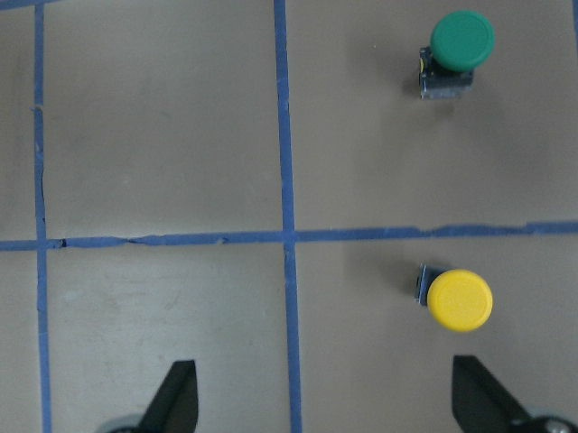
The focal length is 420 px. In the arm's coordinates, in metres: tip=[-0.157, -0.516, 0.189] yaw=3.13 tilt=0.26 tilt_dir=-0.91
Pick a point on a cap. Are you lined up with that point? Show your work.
Cap: pixel (461, 301)
Spot straight below the gripper: (344, 305)
Error right in the image ≈ 0.077 m
Error up in the image ≈ 0.012 m
Image right, in the arm's axes = (cos(yaw), sin(yaw)) = (cos(3.13), sin(3.13)) = (-1.000, 0.012)
Image up, in the arm's axes = (-sin(yaw), cos(yaw)) = (-0.012, -1.000)
Move = error right × image right + error up × image up = 0.077 × (-1.000, 0.012) + 0.012 × (-0.012, -1.000) = (-0.077, -0.011) m
Target = tip + move = (-0.157, -0.516) + (-0.077, -0.011) = (-0.234, -0.527) m
Distance to move = √((-0.077)² + (-0.011)²) = 0.078 m
Lined up (within 0.02 m)? 0.078 ≥ 0.02, so no
